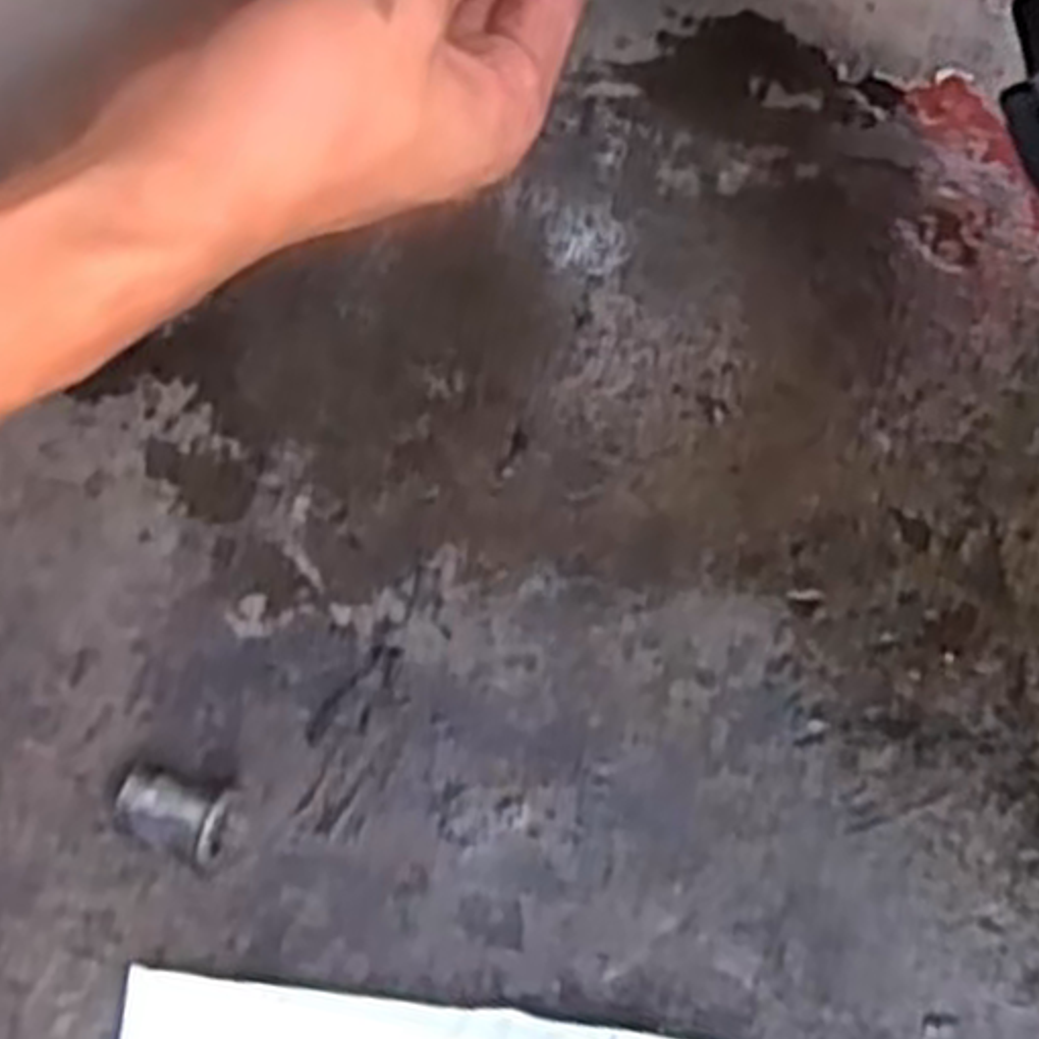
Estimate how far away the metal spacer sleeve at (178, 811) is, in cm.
44.8
